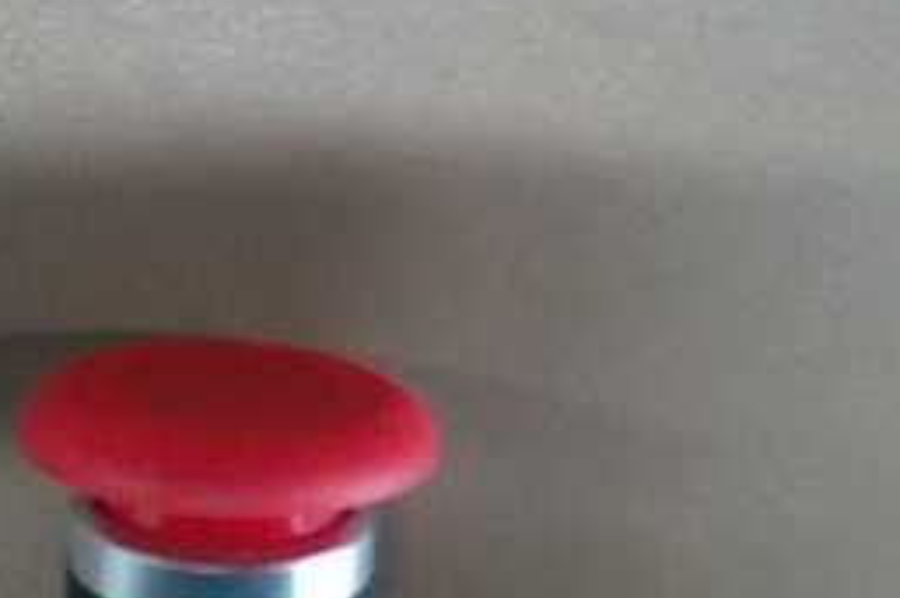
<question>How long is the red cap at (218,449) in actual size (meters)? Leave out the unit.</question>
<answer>0.037</answer>
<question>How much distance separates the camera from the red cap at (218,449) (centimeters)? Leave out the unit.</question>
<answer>12.0</answer>
